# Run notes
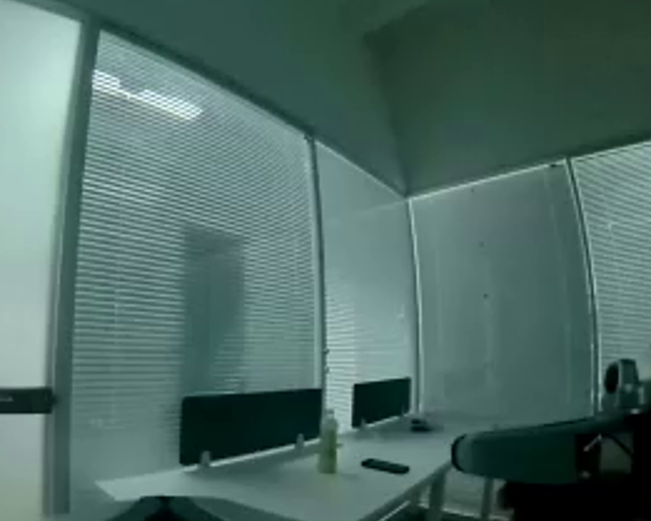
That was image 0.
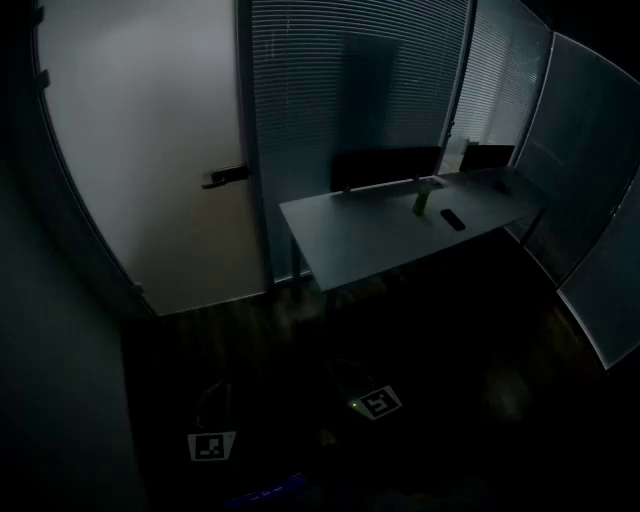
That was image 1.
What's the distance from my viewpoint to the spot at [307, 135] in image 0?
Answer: 2.01 m, roughly.
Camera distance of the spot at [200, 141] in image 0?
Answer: I'd say 1.39 m.
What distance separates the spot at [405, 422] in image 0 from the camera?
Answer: The camera is 2.15 m from the spot at [405, 422] in image 0.
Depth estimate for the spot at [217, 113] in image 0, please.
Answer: It's roughly 1.50 m from the lens.
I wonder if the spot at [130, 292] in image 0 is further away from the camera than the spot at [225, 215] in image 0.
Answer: No
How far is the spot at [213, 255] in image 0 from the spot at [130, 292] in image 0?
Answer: Best guess: 0.38 m.
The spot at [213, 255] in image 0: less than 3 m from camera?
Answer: Yes
